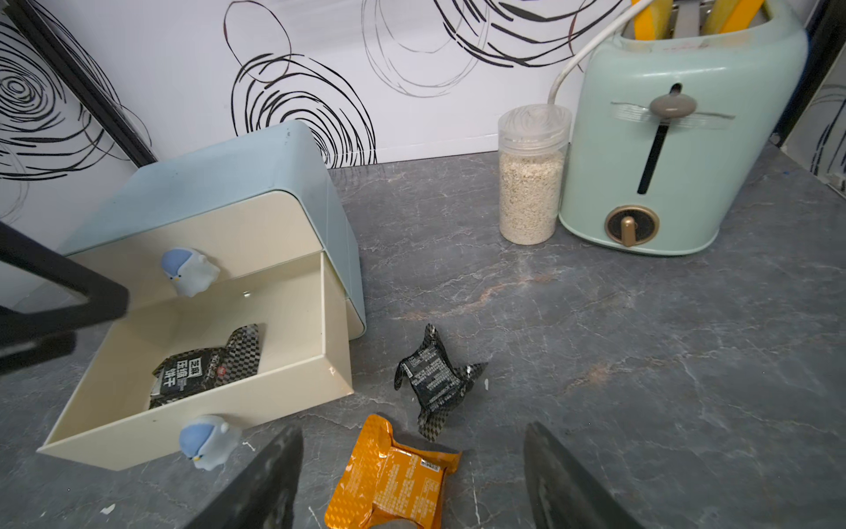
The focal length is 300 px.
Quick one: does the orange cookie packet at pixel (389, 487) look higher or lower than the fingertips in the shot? In the shot, the orange cookie packet at pixel (389, 487) appears lower than the fingertips.
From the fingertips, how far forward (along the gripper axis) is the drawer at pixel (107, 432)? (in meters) Approx. 0.048 meters.
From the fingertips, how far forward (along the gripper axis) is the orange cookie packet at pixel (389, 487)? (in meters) Approx. 0.051 meters.
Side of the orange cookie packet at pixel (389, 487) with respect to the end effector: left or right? Left.
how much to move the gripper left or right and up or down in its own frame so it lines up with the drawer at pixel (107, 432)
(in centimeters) Go 17.8 centimeters to the left and 7.0 centimeters down.
